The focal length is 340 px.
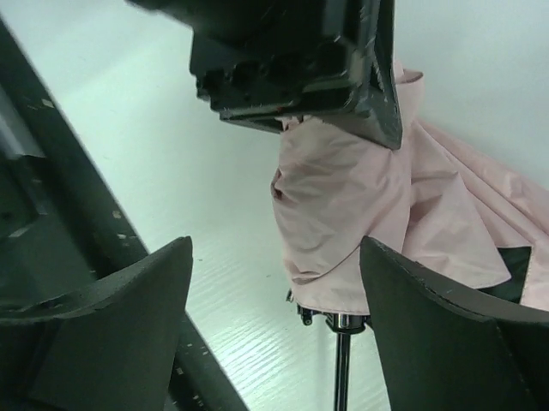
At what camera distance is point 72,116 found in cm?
24.0

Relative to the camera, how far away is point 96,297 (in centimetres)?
8.5

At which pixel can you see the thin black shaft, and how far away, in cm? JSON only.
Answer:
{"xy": [343, 368], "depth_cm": 23.1}

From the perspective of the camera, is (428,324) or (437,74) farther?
(437,74)

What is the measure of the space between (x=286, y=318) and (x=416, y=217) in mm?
112

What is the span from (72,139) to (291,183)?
6.70 inches

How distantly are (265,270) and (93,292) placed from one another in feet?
0.502

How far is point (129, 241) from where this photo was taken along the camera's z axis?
0.242 m

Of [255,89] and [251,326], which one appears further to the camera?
[251,326]

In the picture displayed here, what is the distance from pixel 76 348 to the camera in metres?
0.067

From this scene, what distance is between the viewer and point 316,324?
0.234m

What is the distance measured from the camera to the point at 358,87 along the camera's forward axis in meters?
0.116

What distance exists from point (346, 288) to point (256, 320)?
0.078 meters

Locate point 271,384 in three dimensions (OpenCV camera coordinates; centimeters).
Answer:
(-0.4, 12.7, 23.6)

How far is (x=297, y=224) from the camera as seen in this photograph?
193 millimetres

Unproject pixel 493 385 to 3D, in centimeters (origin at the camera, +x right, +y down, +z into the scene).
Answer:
(4.2, 3.5, 6.4)

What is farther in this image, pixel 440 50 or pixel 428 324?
pixel 440 50

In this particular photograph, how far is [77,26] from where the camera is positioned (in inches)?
9.47
